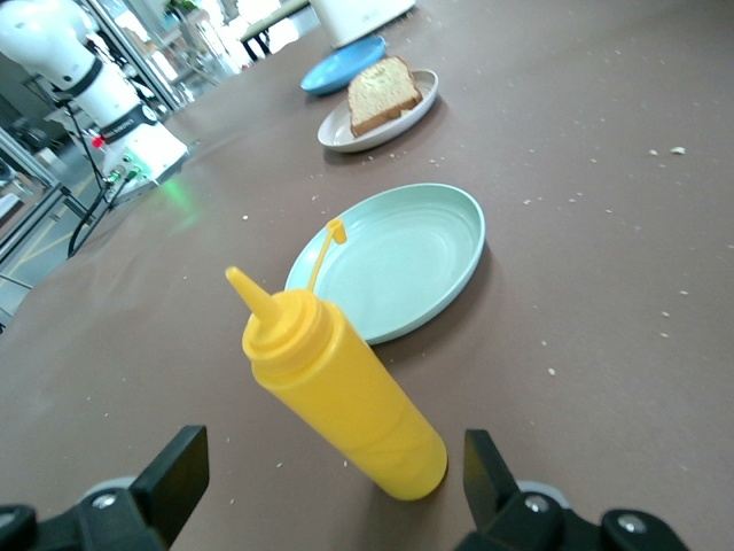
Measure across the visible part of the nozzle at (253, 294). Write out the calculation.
True size ≈ 2.7 cm
Endpoints: (233, 267), (275, 323)
Size in pixels = sqrt((275 - 233)^2 + (323 - 267)^2) = 70 px
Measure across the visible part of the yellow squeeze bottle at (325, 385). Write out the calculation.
True size ≈ 4.3 cm
Endpoints: (299, 416), (363, 341)
Size in pixels = sqrt((363 - 299)^2 + (416 - 341)^2) = 99 px
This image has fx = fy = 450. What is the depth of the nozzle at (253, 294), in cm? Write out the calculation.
Depth = focal length * true size / size in pixels = 450 * 2.7 / 70 = 17.4 cm
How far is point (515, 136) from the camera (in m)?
0.488
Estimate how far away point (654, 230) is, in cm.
31.8
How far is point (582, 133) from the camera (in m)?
0.436
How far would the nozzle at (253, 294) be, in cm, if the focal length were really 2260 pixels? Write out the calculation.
Depth = focal length * true size / size in pixels = 2260 * 2.7 / 70 = 87.2 cm
